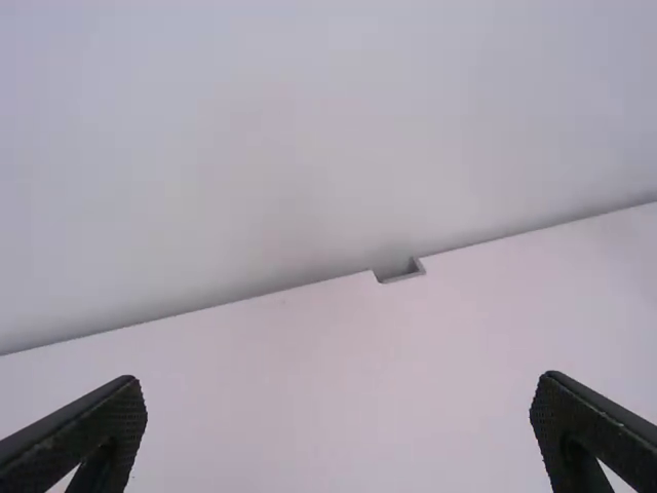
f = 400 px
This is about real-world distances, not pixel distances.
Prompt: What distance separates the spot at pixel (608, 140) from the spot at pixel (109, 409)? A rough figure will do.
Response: 25 inches

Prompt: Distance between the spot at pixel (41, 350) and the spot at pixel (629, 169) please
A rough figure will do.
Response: 32 inches

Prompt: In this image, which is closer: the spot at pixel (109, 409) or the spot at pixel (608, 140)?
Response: the spot at pixel (109, 409)

